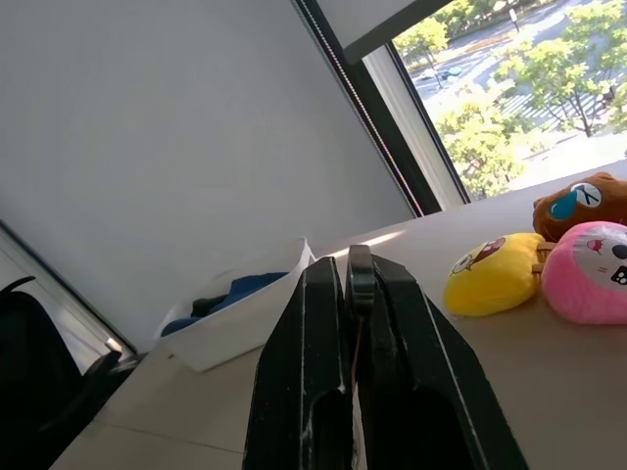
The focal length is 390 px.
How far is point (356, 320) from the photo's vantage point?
7.0 cm

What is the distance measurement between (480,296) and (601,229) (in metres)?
0.09

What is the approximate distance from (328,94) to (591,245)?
0.63 meters

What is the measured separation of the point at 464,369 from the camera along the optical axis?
0.06 m

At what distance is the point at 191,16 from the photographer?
809 mm

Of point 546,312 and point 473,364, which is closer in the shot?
point 473,364

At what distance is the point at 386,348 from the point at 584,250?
9.40 inches

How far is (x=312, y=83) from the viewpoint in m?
0.78

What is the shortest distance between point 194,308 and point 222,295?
0.06 meters

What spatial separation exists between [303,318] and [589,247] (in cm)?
24.6

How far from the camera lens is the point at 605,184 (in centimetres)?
27.7

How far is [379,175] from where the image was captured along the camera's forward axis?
0.82 metres

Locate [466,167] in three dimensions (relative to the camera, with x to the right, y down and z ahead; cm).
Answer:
(43.6, -19.1, 107.9)

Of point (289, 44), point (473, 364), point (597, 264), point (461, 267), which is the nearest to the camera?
point (473, 364)

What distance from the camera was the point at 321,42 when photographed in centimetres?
71.4

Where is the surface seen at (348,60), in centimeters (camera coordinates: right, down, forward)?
(6.8, -31.8, 69.4)

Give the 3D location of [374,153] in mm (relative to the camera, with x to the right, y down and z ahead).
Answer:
(131, -171, 795)

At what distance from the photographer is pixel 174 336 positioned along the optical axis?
0.55m

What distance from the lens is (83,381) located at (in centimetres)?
94.9

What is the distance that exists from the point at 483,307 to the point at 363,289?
0.27 meters

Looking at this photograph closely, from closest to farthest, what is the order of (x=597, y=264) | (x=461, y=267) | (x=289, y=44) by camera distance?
(x=597, y=264) < (x=461, y=267) < (x=289, y=44)

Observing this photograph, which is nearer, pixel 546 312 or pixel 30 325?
pixel 546 312

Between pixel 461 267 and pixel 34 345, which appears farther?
pixel 34 345
